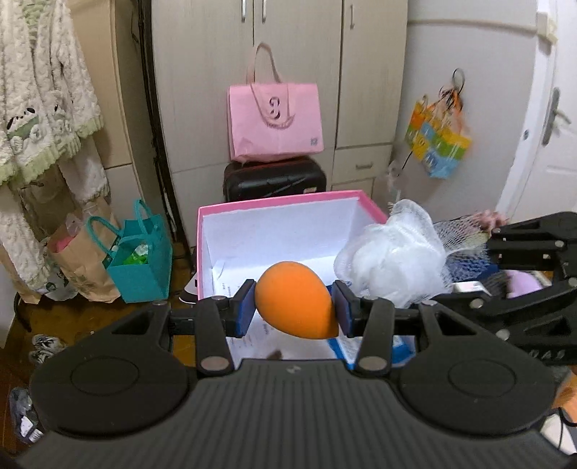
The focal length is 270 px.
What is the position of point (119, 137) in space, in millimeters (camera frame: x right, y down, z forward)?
(-694, -343, 890)

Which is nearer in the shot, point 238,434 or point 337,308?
point 238,434

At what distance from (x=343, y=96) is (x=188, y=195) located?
75.9 centimetres

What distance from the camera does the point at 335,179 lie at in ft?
4.169

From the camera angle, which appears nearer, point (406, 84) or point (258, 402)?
point (258, 402)

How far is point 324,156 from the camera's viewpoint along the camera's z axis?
3.832 feet

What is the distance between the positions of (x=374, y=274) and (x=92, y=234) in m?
0.961

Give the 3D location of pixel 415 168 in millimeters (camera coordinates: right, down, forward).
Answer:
(585, -255, 1160)

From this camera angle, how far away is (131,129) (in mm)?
921

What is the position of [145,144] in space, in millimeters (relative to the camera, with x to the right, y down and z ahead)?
(-666, -354, 1066)

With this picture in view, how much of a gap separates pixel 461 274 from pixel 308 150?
83.0cm

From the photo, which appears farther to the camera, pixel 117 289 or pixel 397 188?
pixel 397 188

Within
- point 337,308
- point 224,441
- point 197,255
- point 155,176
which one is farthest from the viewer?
point 155,176

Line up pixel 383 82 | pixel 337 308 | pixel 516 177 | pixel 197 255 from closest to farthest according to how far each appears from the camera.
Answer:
pixel 337 308
pixel 197 255
pixel 516 177
pixel 383 82

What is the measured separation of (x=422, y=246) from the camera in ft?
0.467

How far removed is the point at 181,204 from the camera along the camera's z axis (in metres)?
1.048

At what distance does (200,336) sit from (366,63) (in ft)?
3.894

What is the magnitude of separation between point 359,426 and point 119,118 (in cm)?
115.4

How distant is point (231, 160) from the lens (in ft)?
3.337

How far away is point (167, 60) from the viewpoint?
0.719 metres

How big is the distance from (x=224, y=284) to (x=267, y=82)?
81.1 centimetres

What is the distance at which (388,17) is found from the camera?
33.65 inches

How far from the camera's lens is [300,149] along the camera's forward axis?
0.915 metres
